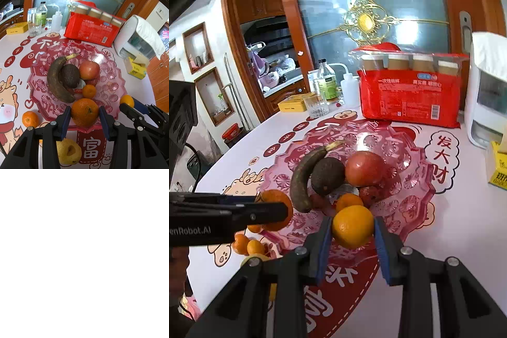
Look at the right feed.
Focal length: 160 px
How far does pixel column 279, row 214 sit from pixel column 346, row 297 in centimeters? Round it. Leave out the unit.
14

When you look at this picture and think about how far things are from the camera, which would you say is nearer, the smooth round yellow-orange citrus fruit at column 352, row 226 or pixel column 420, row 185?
smooth round yellow-orange citrus fruit at column 352, row 226

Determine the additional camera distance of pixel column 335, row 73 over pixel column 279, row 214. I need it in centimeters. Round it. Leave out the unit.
43

